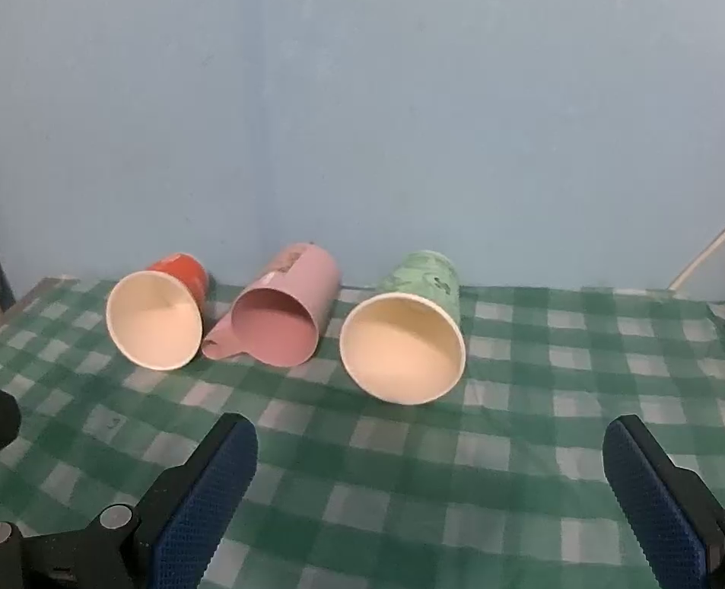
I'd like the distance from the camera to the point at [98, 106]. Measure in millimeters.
441 mm.

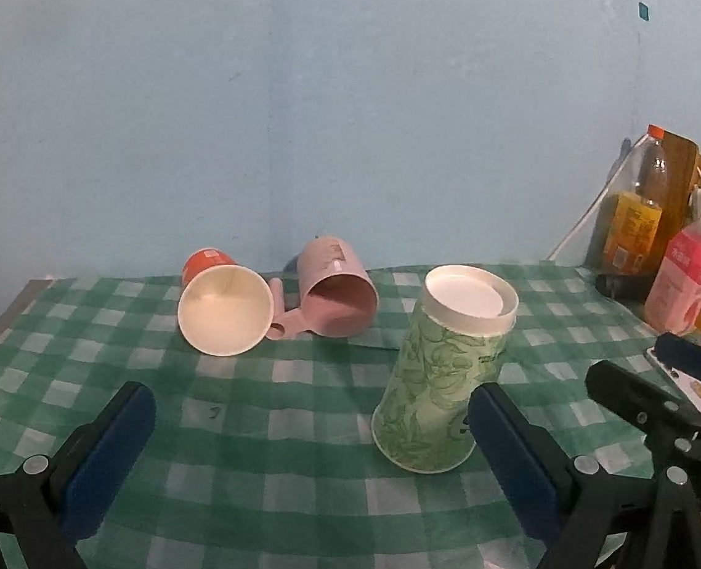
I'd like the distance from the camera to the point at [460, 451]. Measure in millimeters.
245 mm.

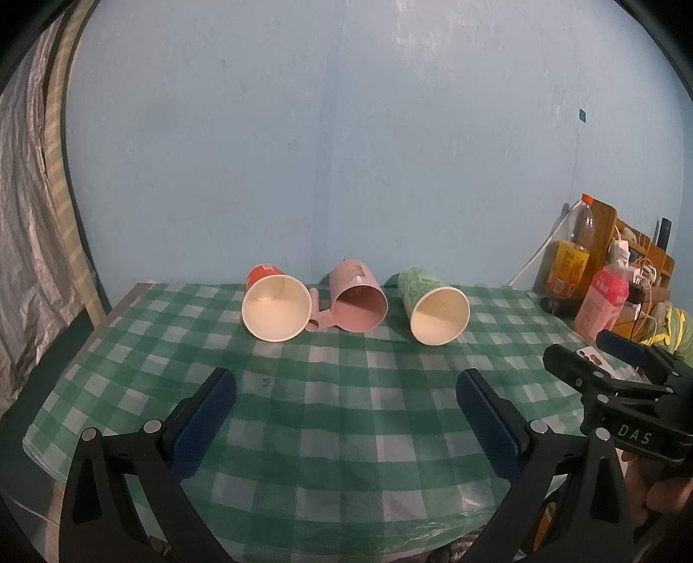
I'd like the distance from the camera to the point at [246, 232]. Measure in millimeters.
412 mm.

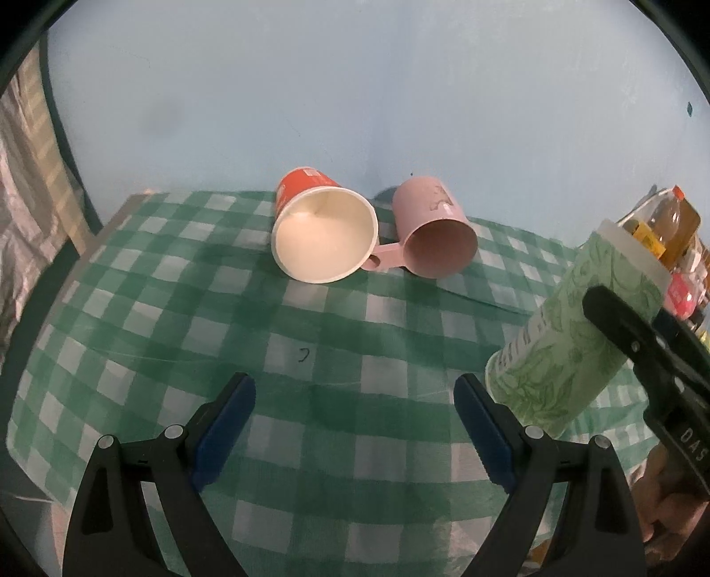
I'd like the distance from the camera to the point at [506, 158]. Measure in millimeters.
285 mm.

